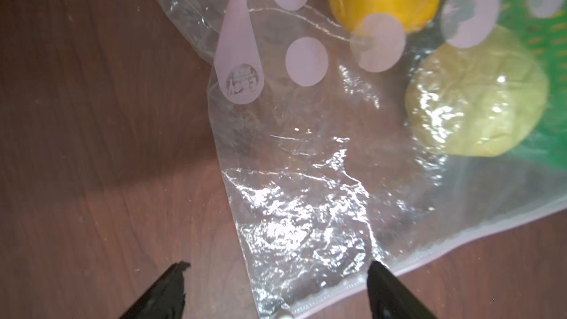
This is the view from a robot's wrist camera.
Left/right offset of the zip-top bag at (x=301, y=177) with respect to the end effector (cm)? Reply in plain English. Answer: The left/right displacement of the zip-top bag at (x=301, y=177) relative to the tool tip is 1.7cm right.
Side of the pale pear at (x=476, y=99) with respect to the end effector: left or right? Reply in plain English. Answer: Horizontally, the pale pear at (x=476, y=99) is offset from the gripper to the right.
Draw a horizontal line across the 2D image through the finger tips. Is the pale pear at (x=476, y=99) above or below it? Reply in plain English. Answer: The pale pear at (x=476, y=99) appears above the finger tips in the 2D image.
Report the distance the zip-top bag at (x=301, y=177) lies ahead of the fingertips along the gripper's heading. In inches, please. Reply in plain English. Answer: Depth-wise, along the approach, the zip-top bag at (x=301, y=177) lies in front of the fingers by 2.9in.
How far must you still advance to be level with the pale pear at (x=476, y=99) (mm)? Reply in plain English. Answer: Counting only the direction the gripper points, the pale pear at (x=476, y=99) is ahead of the jaw tips by 60mm.
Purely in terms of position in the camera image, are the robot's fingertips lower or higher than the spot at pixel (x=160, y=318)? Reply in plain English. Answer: The robot's fingertips are higher in the camera image.
